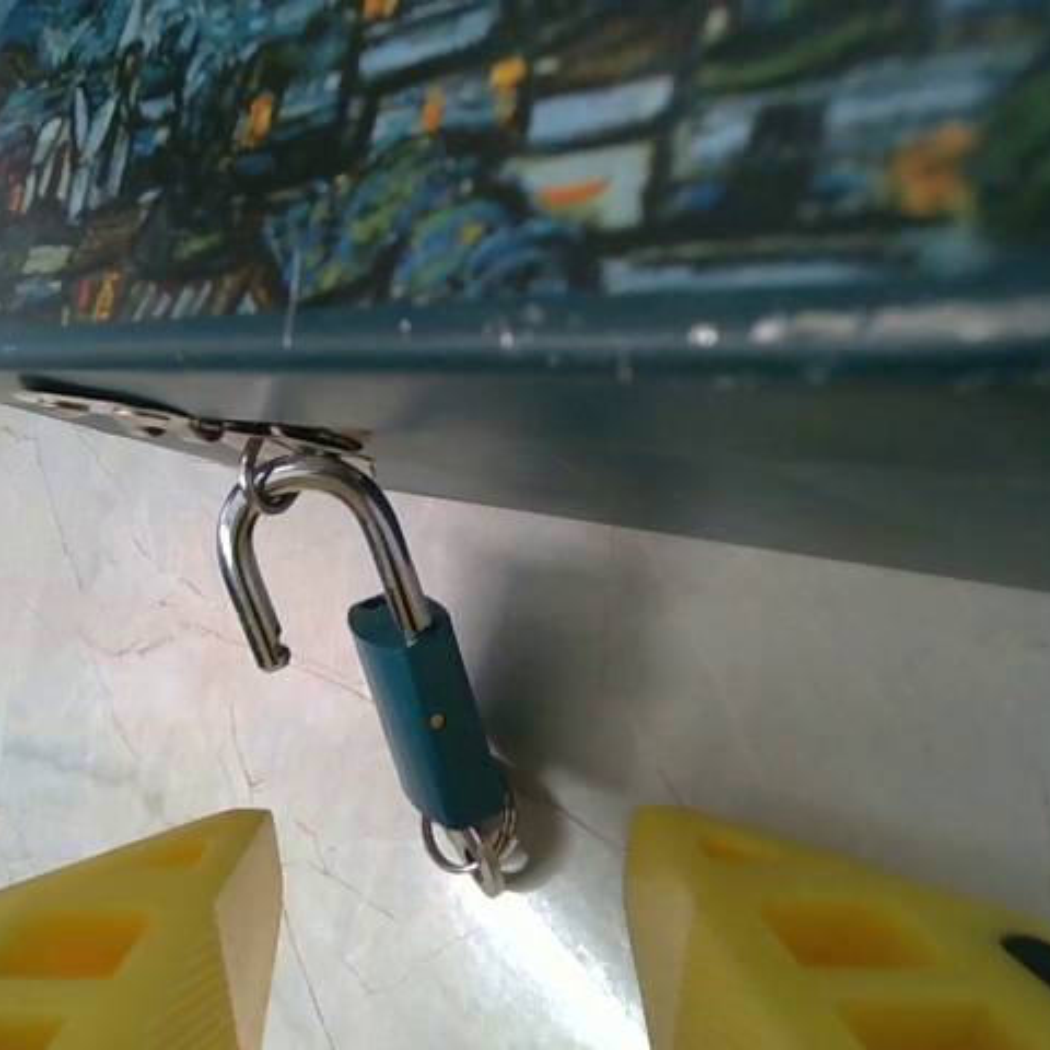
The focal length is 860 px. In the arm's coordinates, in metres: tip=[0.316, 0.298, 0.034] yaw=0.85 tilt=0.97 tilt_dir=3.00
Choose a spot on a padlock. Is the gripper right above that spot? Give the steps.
Padlock: pixel (425, 712)
Going straight down, the gripper lands at: (568, 841)
Offset right in the picture: about -0.001 m
Offset up in the picture: about 0.015 m
Picture right, in the arm's axes = (cos(yaw), sin(yaw)) = (cos(0.85), sin(0.85)) = (0.660, 0.751)
Picture up, in the arm's axes = (-sin(yaw), cos(yaw)) = (-0.751, 0.660)
Move = offset right * picture right + offset up * picture up = -0.001 * (0.660, 0.751) + 0.015 * (-0.751, 0.660) = (-0.012, 0.009) m
Goal = tip + move = (0.316, 0.298) + (-0.012, 0.009) = (0.304, 0.307) m
Length of the move = sqrt((-0.012)^2 + 0.009^2) = 0.015 m
Lined up (within 0.02 m)? 0.015 < 0.02, so yes
